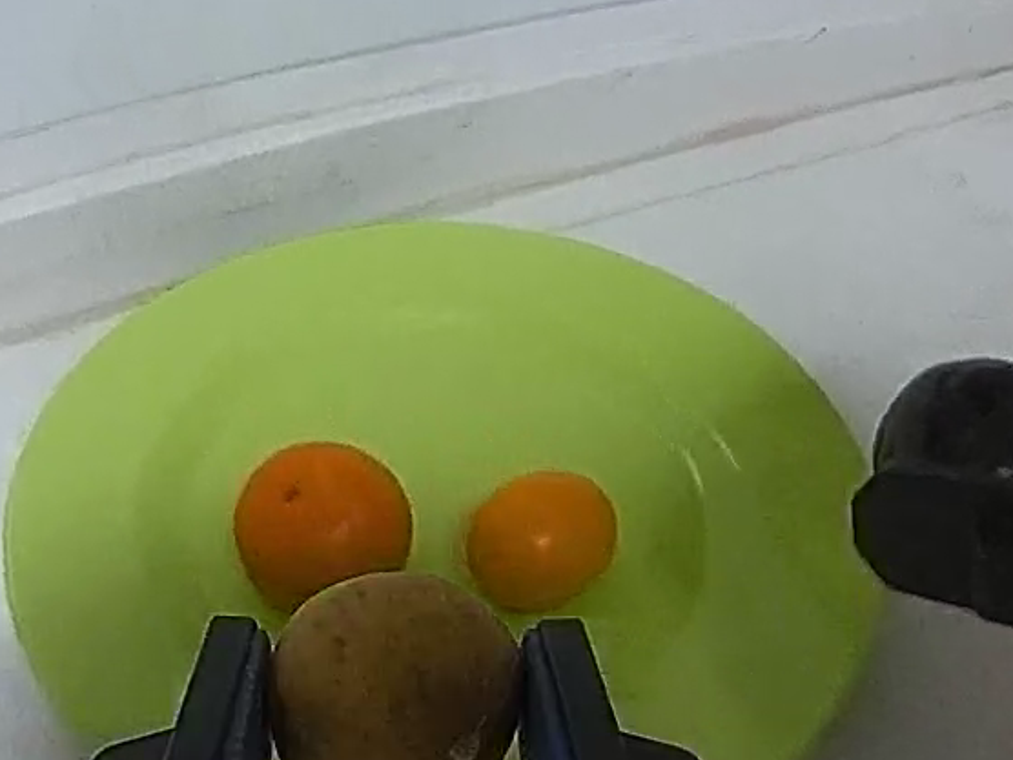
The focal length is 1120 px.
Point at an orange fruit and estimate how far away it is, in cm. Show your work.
Location: (319, 514)
Edge pixels: (238, 549), (399, 485)
Apparent size = sqrt((399 - 238)^2 + (549 - 485)^2) = 173 px
Actual size: about 3.9 cm
Distance = focal length * actual size / apparent size = 1120 * 3.9 / 173 = 25.2 cm
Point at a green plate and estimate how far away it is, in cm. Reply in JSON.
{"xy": [461, 350], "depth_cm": 33.6}
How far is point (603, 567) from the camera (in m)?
0.261
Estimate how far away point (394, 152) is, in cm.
38.1
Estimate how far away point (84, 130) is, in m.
0.336
